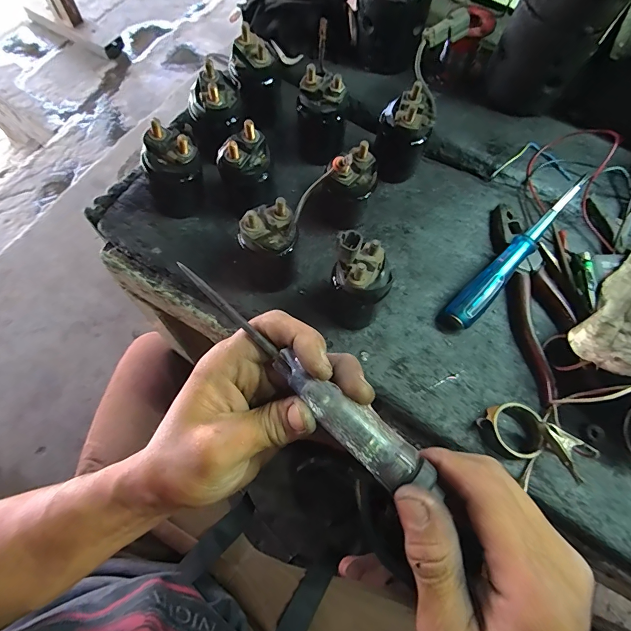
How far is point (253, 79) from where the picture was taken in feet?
1.213

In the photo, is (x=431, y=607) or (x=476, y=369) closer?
(x=431, y=607)

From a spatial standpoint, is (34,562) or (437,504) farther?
(34,562)

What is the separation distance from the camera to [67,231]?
4.456 feet

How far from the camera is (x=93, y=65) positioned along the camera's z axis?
6.852 ft

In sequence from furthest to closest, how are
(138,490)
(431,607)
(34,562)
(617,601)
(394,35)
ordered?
(617,601)
(394,35)
(34,562)
(138,490)
(431,607)

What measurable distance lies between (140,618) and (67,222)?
139.6cm

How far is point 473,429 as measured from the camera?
1.049 feet

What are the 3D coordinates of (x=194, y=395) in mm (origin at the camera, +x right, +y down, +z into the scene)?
(-69, 45, 217)

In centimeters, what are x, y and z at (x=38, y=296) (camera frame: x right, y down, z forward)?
(-92.4, -6.4, 127.2)

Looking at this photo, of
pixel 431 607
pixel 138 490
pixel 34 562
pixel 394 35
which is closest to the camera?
pixel 431 607

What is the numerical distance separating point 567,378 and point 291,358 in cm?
26.4

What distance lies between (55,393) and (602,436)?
1312 mm

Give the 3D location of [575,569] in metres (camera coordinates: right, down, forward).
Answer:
(0.113, 0.110, 0.166)

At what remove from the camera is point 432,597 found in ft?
0.550

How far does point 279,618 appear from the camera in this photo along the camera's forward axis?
1.514 feet

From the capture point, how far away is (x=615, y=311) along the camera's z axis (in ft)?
1.094

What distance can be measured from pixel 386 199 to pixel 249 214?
17.7cm

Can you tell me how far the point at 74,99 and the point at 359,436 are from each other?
100.78 inches

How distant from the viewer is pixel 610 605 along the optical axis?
547 mm

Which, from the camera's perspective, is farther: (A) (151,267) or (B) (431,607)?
(A) (151,267)

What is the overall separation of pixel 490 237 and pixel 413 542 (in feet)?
1.034

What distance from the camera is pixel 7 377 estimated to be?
117.4 centimetres
